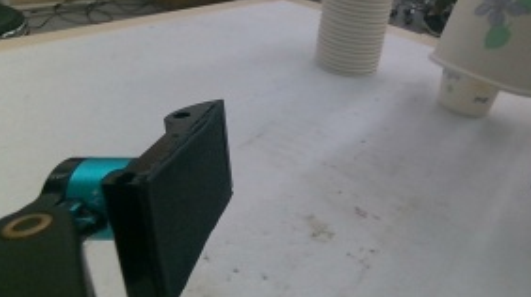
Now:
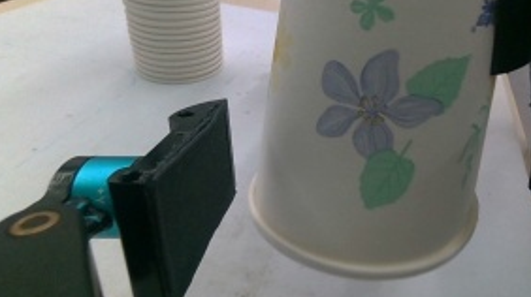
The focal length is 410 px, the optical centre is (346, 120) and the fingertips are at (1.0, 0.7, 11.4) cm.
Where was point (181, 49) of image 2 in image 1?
[355, 50]
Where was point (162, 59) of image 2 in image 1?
[339, 55]
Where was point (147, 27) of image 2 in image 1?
[335, 29]
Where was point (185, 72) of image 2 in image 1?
[353, 68]
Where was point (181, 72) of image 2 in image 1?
[350, 67]
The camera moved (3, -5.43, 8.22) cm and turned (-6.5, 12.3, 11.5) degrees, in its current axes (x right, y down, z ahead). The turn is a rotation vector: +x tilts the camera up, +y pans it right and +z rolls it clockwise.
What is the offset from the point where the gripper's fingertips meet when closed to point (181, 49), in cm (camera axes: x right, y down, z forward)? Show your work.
Same point in image 1: (355, 50)
Lens distortion: small
With the camera's turn undone = (355, 50) rotated by (6.5, -12.3, -11.5) degrees = (246, 8)
Parallax in x = 246 − 181 = 65 px
Pixels from centre = 246 − 346 = -100 px
Depth = (focal length × move right − pixels from centre × move ahead) ÷ parallax = (410 × 3 − (-100) × 8.22) ÷ 65 = (1230 − (-822)) ÷ 65 = 2052 ÷ 65 = 31.6 cm
Right of the camera = (x − centre x) × depth ÷ focal length = (181 − 346) × 31.6 ÷ 410 = -12.7 cm
Down from the camera = (y − centre y) × depth ÷ focal length = (49 − 120) × 31.6 ÷ 410 = -5.5 cm
From the fingertips = (right, down, depth) − fingertips = (-12.7, -5.5, 31.6) − (1.0, 0.7, 11.4) = (-13.7, -6.2, 20.2) cm
Is that point where the fingertips would close? no
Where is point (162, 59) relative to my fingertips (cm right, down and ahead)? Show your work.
Same point in image 1: (339, 55)
Lens distortion: small
With the camera's turn undone = (339, 55) rotated by (6.5, -12.3, -11.5) degrees = (230, 16)
Parallax in x = 230 − 162 = 68 px
Pixels from centre = 230 − 346 = -116 px
Depth = (focal length × move right − pixels from centre × move ahead) ÷ parallax = (410 × 3 − (-116) × 8.22) ÷ 68 = (1230 − (-953.52)) ÷ 68 = 2183.52 ÷ 68 = 32.1 cm
Right of the camera = (x − centre x) × depth ÷ focal length = (162 − 346) × 32.1 ÷ 410 = -14.4 cm
Down from the camera = (y − centre y) × depth ÷ focal length = (59 − 120) × 32.1 ÷ 410 = -4.8 cm
From the fingertips = (right, down, depth) − fingertips = (-14.4, -4.8, 32.1) − (1.0, 0.7, 11.4) = (-15.4, -5.5, 20.7) cm
Is that point where the fingertips would close? no
